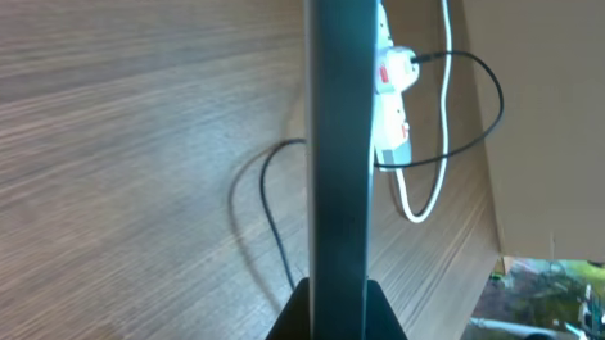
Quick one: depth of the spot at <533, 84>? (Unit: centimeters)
Looks like 74.0 cm.

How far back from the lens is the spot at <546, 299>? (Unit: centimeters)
About 211.4 cm from the camera.

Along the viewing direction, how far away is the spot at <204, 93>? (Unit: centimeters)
About 33.3 cm.

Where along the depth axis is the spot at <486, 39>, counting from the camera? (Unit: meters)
Roughly 0.766 m from the viewpoint.

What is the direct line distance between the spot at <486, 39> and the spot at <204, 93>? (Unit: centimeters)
About 64.1 cm, straight-line.

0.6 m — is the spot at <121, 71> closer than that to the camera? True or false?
True

